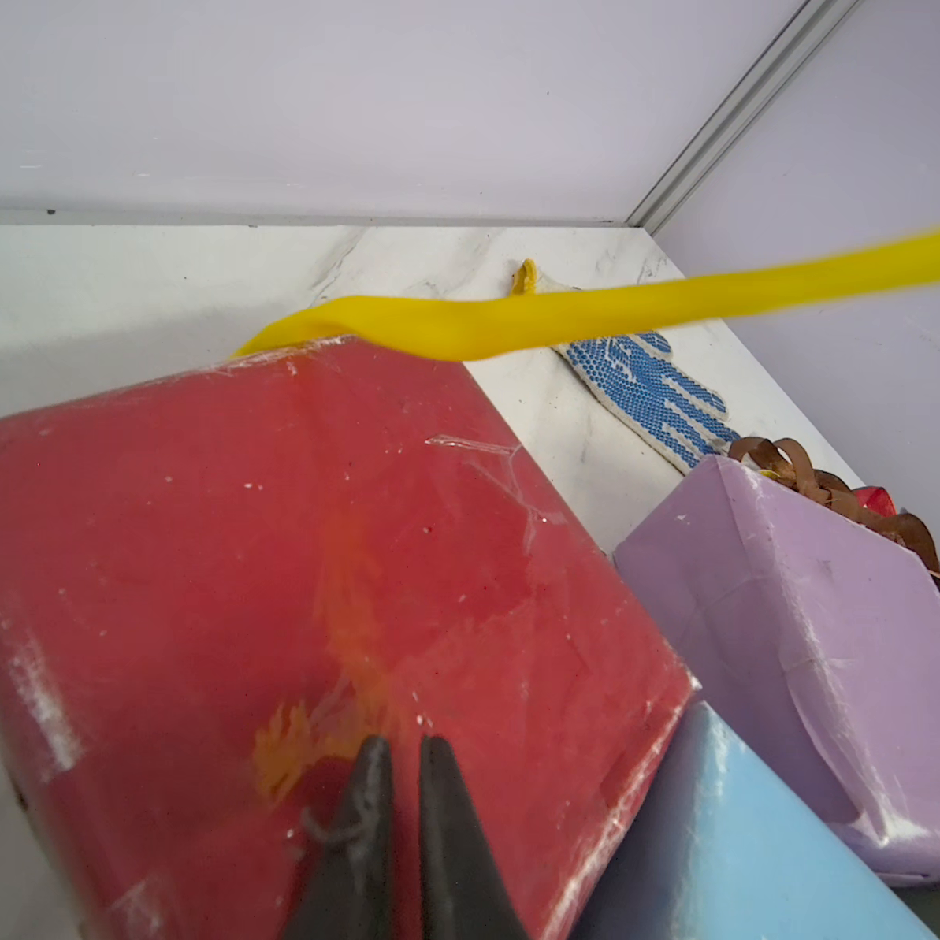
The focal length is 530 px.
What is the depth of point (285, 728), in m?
0.093
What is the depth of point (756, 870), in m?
0.123
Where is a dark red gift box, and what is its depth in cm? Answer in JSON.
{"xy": [240, 574], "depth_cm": 10.4}
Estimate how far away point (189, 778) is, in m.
0.084
